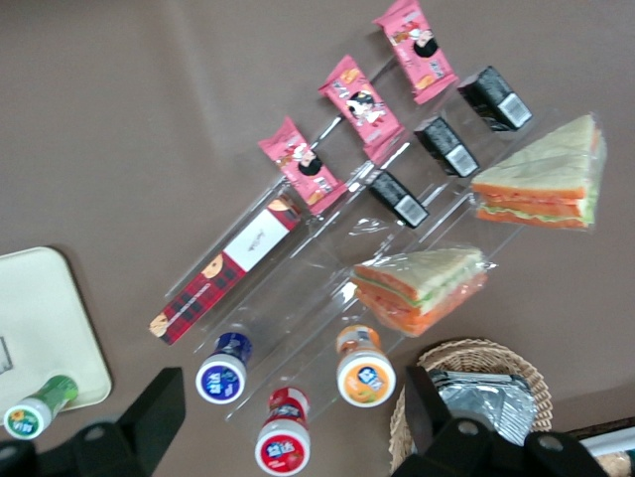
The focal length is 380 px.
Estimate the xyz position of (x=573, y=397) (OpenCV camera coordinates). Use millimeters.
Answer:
(420, 263, 631)

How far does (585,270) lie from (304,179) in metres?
0.462

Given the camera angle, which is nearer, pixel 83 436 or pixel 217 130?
pixel 83 436

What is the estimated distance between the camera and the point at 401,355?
2.021 feet

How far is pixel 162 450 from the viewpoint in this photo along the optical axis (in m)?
0.121

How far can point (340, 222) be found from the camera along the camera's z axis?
56.9 centimetres

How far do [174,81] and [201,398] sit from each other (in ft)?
1.616

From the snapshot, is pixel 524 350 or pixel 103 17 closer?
pixel 103 17

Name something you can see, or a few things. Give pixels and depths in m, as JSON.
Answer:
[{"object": "sandwich", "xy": [543, 178], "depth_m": 0.336}]

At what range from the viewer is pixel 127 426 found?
4.14 inches

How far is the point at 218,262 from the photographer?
0.468m

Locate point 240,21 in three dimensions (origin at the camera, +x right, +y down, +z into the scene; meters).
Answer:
(-0.112, -0.298, 0.521)

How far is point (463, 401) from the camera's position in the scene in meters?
0.550

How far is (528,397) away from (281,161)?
18.58 inches

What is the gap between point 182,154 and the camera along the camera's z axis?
0.553 m

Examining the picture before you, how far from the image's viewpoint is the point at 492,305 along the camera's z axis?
0.600m

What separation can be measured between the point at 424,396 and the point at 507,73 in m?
0.556

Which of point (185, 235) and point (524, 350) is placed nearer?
point (185, 235)
